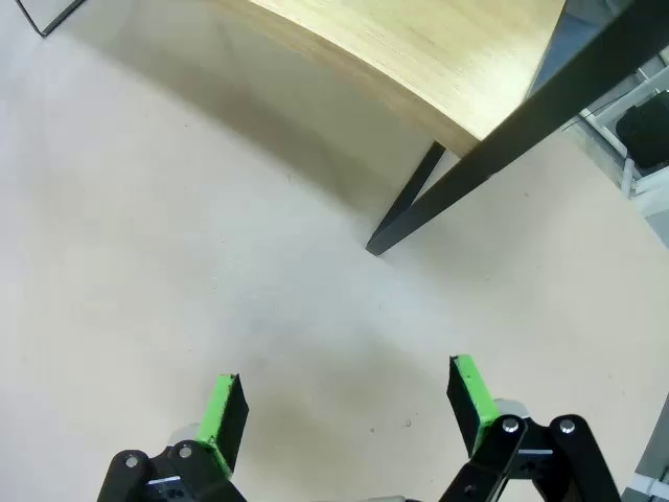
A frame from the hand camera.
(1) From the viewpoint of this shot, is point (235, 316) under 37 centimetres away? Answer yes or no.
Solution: Yes
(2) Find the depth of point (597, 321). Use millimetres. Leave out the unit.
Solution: 281
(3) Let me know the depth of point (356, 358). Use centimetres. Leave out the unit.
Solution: 25.0
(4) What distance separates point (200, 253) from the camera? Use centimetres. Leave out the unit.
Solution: 24.7
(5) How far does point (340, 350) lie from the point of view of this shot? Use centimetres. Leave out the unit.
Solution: 24.9
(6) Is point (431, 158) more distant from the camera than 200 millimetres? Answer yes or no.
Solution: Yes
